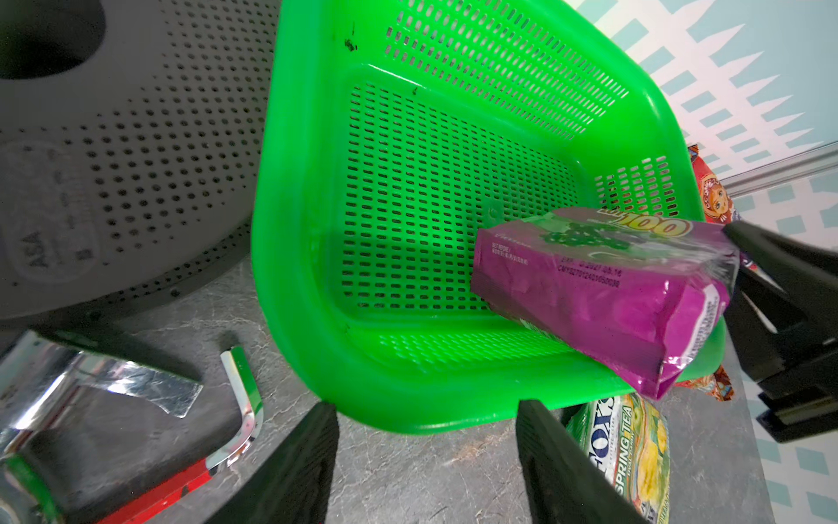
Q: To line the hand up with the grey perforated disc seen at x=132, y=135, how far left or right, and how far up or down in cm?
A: 10.8 centimeters to the left, then 7.6 centimeters up.
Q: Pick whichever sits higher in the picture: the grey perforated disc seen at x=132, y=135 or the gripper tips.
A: The grey perforated disc seen at x=132, y=135.
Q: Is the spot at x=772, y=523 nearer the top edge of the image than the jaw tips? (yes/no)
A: No.
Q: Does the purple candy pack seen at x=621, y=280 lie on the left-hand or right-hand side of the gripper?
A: Right.
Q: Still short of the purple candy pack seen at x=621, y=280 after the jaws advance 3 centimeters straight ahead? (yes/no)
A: Yes.
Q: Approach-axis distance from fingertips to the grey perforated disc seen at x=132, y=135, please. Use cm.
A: About 5.3 centimeters.
